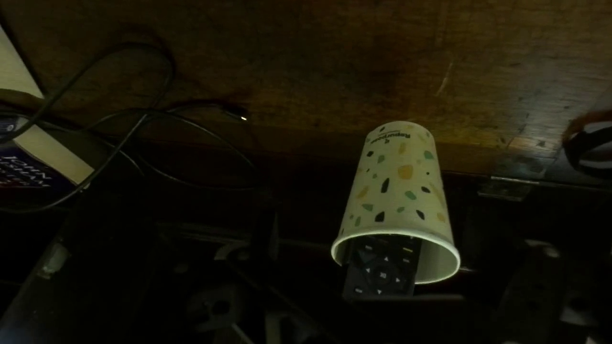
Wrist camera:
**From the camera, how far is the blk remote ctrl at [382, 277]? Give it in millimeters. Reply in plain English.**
The estimated depth of the blk remote ctrl at [382, 277] from the camera is 239 mm.

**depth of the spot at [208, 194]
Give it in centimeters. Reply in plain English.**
The spot at [208, 194] is at a depth of 47.4 cm.

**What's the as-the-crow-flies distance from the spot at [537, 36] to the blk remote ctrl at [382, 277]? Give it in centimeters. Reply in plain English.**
The distance of the spot at [537, 36] from the blk remote ctrl at [382, 277] is about 18.3 cm.

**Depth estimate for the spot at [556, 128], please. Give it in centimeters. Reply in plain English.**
The camera is separated from the spot at [556, 128] by 27.4 cm.

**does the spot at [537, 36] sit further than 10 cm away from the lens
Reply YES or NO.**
YES

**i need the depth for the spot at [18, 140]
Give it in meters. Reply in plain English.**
Relative to the camera, the spot at [18, 140] sits at a depth of 0.406 m.

